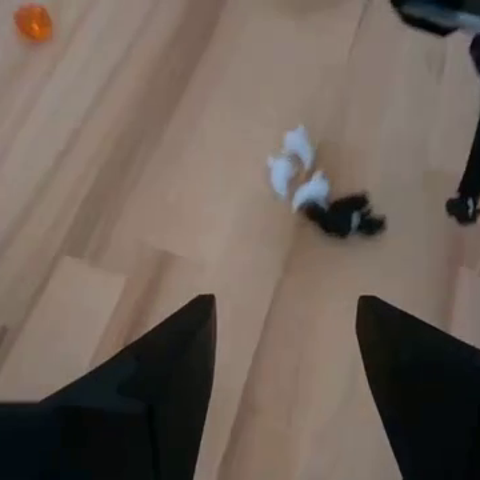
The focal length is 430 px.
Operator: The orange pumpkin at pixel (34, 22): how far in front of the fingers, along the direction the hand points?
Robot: roughly 23.6 cm
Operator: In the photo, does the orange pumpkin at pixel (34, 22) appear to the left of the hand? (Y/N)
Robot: Y
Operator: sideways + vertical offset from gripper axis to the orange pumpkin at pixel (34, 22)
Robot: left by 16.5 cm, up by 9.9 cm
